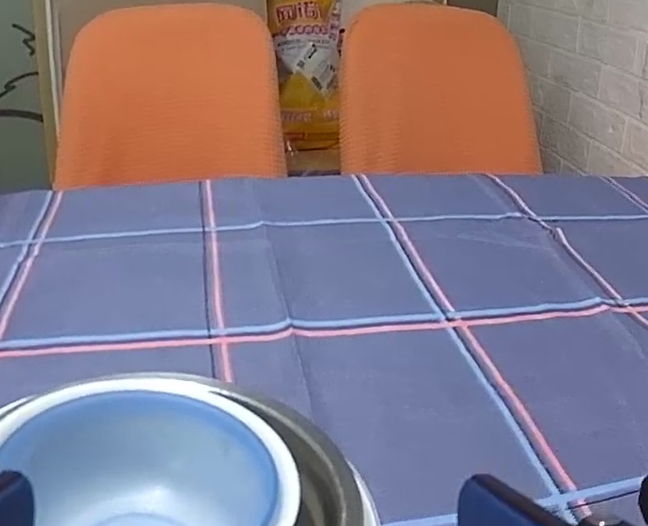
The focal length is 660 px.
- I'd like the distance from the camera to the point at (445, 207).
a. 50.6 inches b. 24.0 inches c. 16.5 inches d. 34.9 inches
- b
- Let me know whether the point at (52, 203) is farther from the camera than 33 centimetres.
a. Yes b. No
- a
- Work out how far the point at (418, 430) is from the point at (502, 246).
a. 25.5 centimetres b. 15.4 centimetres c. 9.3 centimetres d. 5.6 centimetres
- a
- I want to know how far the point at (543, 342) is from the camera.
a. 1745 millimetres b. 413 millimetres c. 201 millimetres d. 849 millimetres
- b
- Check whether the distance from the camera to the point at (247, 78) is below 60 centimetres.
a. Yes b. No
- b
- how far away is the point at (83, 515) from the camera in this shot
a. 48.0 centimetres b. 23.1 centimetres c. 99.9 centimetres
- b
